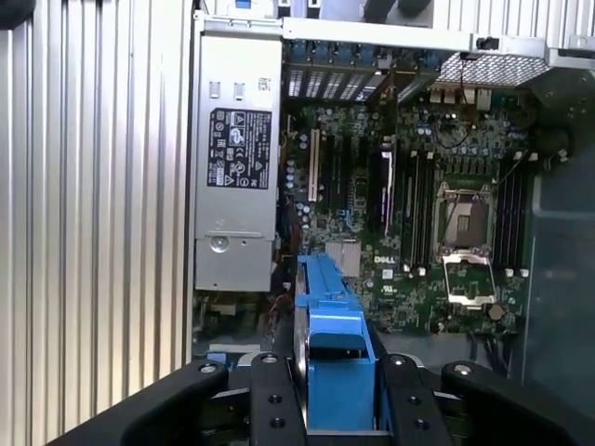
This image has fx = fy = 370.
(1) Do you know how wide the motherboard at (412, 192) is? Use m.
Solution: About 0.30 metres across.
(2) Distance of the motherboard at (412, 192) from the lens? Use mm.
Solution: Roughly 452 millimetres from the viewpoint.
